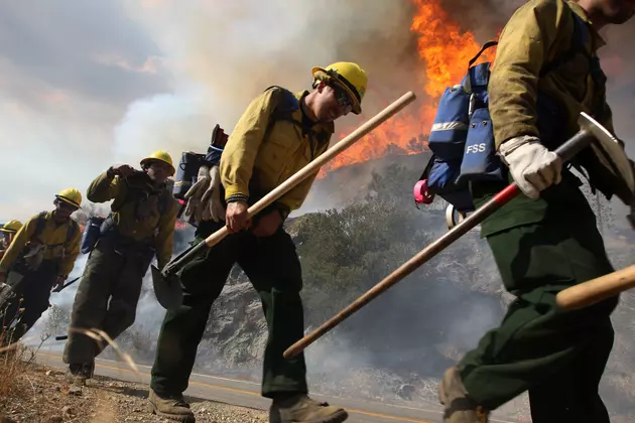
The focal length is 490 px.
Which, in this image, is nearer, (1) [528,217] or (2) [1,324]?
(1) [528,217]

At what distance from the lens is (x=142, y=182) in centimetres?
557

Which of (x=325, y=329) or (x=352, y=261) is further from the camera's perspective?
(x=352, y=261)

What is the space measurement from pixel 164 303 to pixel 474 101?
79.4 inches

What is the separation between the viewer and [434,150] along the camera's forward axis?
2.08 meters

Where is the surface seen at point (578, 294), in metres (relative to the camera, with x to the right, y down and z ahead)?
(0.70, 0.22, 1.31)

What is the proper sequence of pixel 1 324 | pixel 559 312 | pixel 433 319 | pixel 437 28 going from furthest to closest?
pixel 437 28 → pixel 433 319 → pixel 1 324 → pixel 559 312

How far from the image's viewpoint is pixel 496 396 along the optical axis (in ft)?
5.02

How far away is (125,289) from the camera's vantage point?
18.2 ft

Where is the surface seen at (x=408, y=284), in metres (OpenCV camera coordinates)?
(4.36, 3.49, 23.27)

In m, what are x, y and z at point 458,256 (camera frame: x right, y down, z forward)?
(7.16, 2.28, 24.80)

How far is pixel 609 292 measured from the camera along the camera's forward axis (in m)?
1.28

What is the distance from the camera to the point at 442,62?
124 feet

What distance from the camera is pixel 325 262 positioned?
2381cm

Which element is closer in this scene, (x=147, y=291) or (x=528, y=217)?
(x=528, y=217)

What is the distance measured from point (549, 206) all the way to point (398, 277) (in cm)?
62

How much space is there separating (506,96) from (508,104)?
3 centimetres

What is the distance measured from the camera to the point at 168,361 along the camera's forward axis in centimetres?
278

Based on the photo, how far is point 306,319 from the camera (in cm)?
2188

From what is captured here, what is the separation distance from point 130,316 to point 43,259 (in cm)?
232

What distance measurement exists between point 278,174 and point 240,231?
0.41 meters

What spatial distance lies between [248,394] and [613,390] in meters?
13.0

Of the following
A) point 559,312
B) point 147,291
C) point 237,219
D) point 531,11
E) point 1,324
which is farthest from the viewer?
point 147,291
